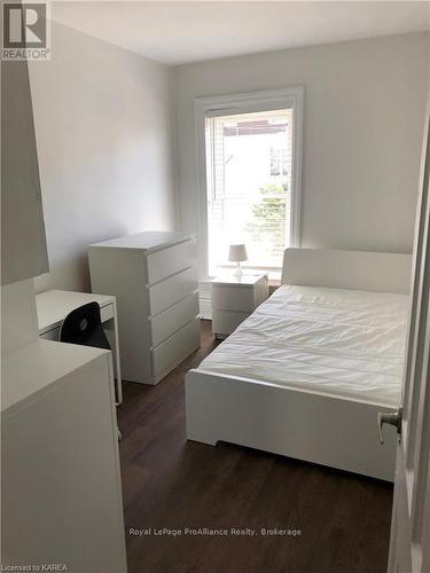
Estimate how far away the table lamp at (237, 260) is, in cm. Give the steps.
Edge pixels: (237, 243), (237, 278)
True size ≈ 33.8 cm
Size in the image = 278 − 243 = 35 px
Focal length ≈ 420 px
Distance from the camera = focal length × true size ÷ size in the image = 420 × 33.8 ÷ 35 = 405.6 cm
